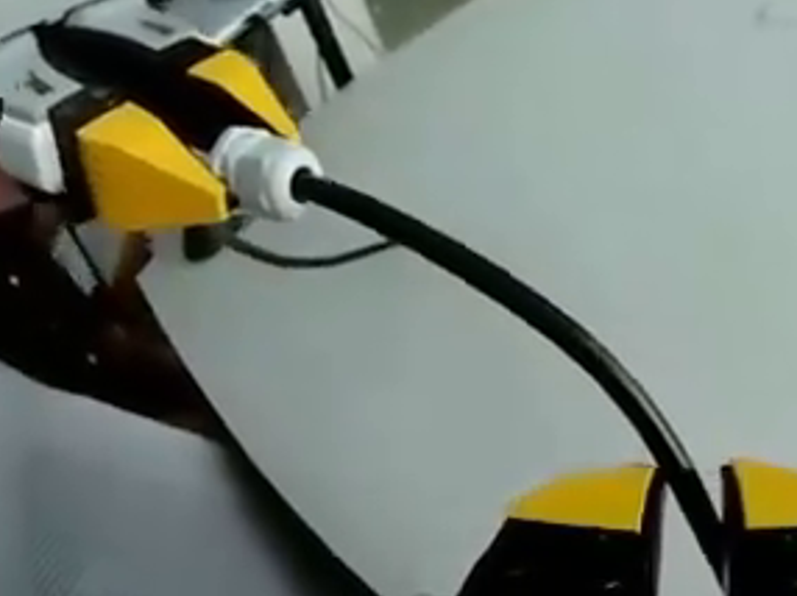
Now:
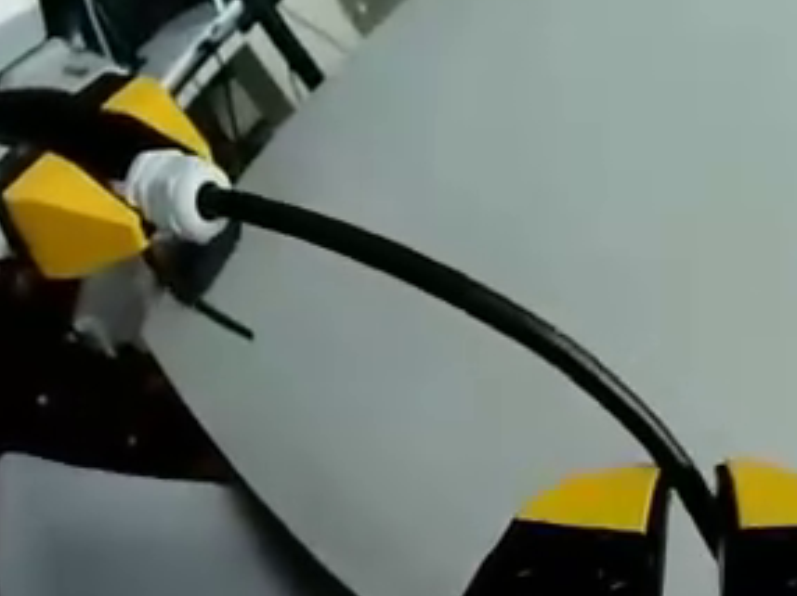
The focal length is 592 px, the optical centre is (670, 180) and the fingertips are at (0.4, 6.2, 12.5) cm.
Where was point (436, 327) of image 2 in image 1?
[456, 326]
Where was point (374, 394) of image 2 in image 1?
[391, 381]
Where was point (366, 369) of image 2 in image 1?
[385, 357]
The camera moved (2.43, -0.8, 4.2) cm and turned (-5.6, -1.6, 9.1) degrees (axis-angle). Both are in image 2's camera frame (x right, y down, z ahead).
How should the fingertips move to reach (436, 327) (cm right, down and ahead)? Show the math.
In image 1: (456, 326)
Lens distortion: too large to triangulate
Depth ~ 31.0 cm
Right of the camera ~ -13.3 cm
Down from the camera ~ 8.4 cm
From the fingertips = (right, down, depth) - fingertips = (-13.3, 8.4, 31.0) - (0.4, 6.2, 12.5) = (-13.7, 2.2, 18.5) cm
Between the fingers? no
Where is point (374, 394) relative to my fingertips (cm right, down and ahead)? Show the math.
In image 1: (391, 381)
Lens distortion: too large to triangulate
Depth ~ 28.8 cm
Right of the camera ~ -16.7 cm
Down from the camera ~ 12.1 cm
From the fingertips = (right, down, depth) - fingertips = (-16.7, 12.1, 28.8) - (0.4, 6.2, 12.5) = (-17.1, 5.9, 16.3) cm
Between the fingers? no
